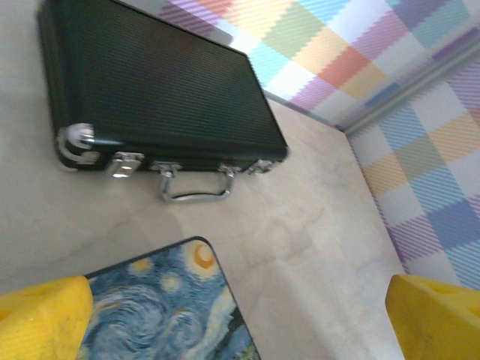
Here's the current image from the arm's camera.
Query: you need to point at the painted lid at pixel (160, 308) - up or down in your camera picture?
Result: down
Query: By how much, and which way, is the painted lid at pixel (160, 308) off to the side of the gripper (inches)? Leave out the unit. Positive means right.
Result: -2.0
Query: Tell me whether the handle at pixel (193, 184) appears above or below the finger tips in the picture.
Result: above
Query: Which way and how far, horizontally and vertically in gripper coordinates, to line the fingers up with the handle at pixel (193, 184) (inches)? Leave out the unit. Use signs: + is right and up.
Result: [-2.1, -3.7]
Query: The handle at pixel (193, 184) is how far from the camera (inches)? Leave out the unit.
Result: 14.7
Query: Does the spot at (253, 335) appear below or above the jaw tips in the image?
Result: below
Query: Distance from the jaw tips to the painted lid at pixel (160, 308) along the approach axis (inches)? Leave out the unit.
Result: 2.9
